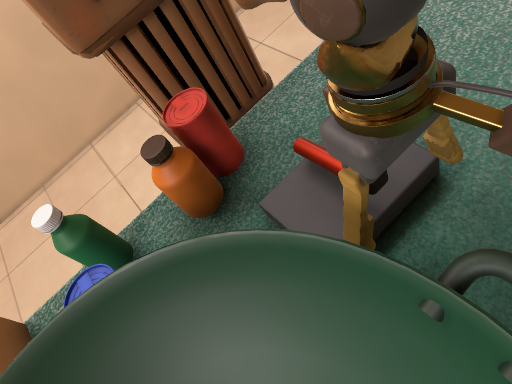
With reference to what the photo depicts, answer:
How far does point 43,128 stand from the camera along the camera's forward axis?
185.2 centimetres

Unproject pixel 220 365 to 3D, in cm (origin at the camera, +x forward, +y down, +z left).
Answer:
(34.6, 15.6, 3.2)

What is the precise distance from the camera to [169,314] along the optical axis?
34.5cm

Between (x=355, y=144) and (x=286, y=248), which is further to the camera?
(x=286, y=248)

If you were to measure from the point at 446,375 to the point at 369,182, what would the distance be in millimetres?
134

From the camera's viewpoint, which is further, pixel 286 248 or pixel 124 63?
pixel 124 63

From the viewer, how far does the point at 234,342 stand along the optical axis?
34.1 cm

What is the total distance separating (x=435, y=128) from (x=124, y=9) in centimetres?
49.9

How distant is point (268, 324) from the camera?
12.90 inches

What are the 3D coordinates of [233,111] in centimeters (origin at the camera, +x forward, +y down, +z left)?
(84.3, -17.6, 4.9)

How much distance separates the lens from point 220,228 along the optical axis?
1.591 ft

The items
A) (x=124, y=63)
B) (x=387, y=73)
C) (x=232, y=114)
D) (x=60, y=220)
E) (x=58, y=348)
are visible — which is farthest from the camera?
(x=232, y=114)

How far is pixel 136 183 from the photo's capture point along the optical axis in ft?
5.638

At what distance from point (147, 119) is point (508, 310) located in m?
1.850

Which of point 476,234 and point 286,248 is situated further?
point 476,234

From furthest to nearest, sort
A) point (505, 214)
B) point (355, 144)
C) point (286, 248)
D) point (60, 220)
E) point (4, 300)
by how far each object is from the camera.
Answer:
point (4, 300), point (60, 220), point (505, 214), point (286, 248), point (355, 144)

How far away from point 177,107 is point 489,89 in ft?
1.143

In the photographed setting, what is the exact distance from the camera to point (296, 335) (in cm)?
31.9

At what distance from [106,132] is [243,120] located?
1.657 m

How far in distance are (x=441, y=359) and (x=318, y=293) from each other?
0.304 feet

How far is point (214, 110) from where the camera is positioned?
18.44 inches

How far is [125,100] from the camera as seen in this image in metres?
2.026

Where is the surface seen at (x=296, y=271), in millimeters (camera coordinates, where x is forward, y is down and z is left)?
(297, 61, -31)
